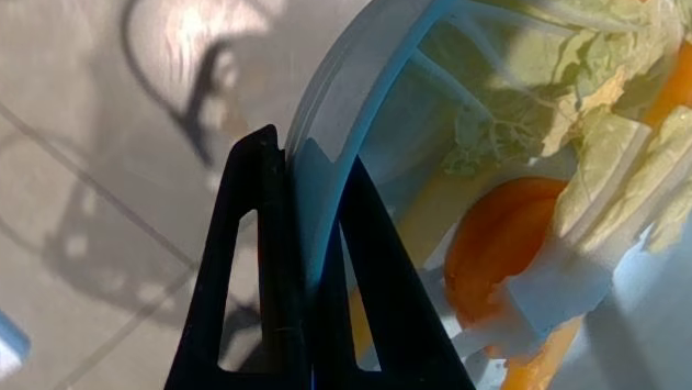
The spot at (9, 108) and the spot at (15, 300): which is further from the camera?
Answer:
the spot at (15, 300)
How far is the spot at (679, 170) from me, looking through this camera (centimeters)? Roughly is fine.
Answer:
13 centimetres
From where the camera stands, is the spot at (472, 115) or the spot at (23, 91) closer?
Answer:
the spot at (472, 115)
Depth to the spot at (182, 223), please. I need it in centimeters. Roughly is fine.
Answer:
72 centimetres
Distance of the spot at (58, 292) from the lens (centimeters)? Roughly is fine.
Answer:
75 centimetres
